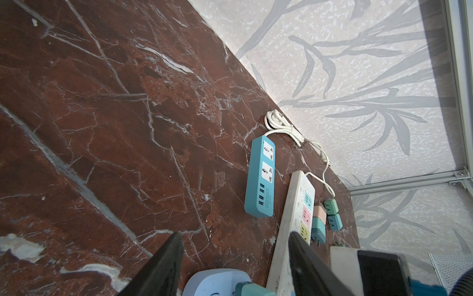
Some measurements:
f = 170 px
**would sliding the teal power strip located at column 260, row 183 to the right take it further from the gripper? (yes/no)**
yes

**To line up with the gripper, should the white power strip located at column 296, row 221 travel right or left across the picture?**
left

